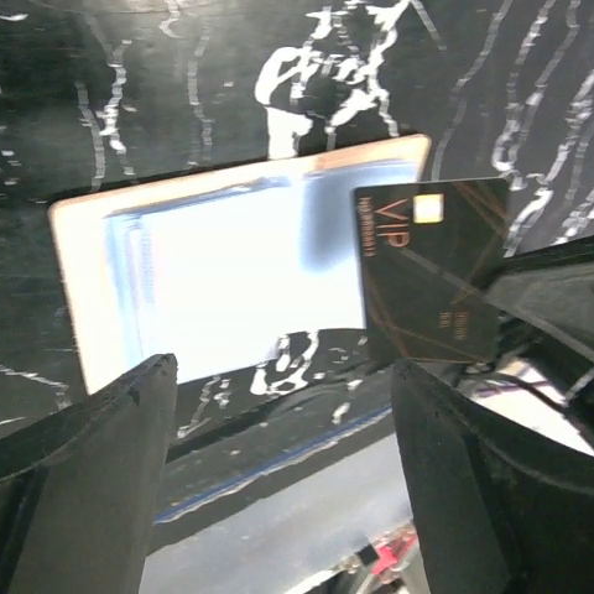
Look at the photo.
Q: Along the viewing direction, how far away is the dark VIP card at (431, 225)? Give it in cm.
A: 19.2 cm
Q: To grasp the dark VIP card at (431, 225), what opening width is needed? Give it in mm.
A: 49 mm
